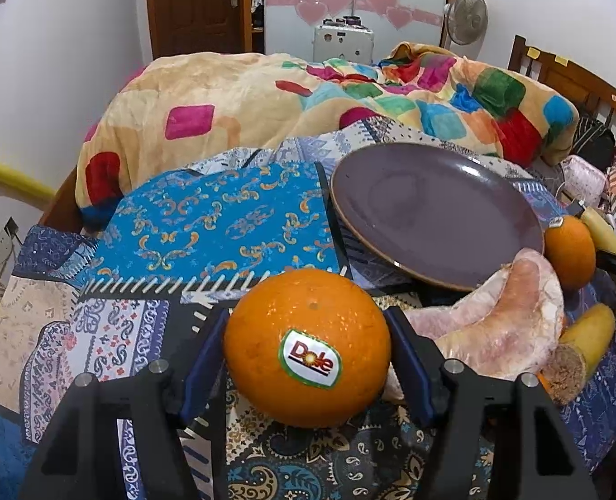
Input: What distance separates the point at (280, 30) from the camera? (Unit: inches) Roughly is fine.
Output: 57 in
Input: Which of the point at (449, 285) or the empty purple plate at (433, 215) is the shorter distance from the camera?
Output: the point at (449, 285)
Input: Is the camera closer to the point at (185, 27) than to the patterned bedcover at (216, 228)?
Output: nope
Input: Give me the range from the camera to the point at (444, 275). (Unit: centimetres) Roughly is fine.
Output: 16 cm
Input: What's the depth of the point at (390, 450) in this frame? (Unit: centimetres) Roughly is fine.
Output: 10 cm
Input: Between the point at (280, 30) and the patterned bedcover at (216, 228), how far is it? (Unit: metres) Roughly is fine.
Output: 1.93 m
